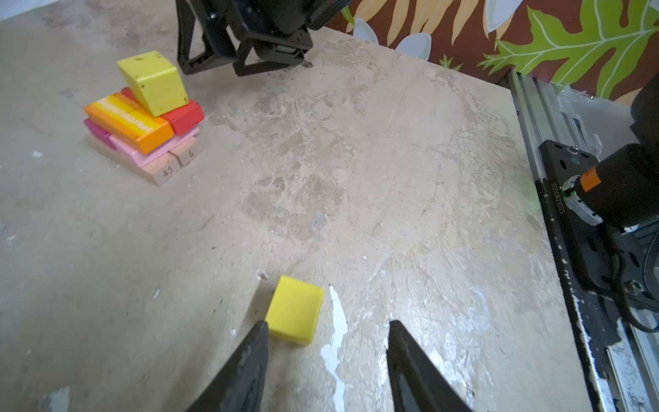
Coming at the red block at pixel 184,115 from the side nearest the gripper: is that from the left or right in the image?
right
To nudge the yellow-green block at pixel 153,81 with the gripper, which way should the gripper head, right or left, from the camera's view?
left
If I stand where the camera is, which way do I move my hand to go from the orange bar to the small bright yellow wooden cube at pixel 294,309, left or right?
right
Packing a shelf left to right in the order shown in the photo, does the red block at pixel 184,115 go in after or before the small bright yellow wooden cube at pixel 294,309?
before
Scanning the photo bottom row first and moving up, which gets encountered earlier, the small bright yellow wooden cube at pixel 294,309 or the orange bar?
the small bright yellow wooden cube
